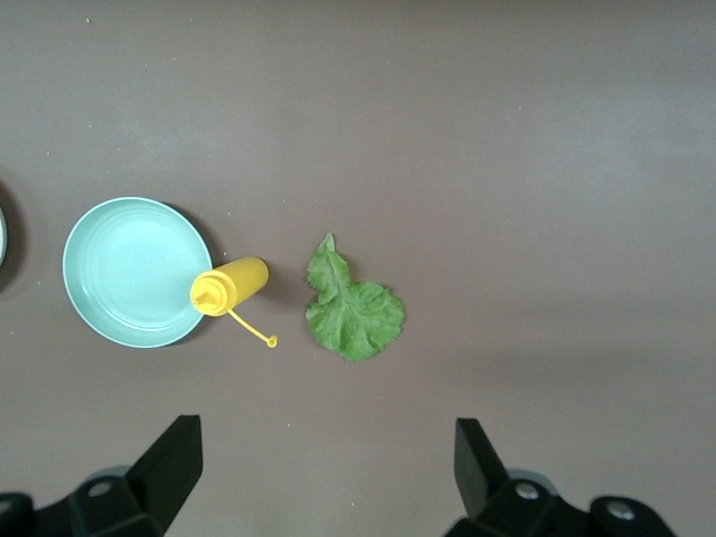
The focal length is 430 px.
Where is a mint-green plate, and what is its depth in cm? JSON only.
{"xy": [135, 256], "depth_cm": 57.5}
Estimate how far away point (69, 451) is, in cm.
63.0
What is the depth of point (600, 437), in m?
0.596
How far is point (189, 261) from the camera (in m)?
0.571
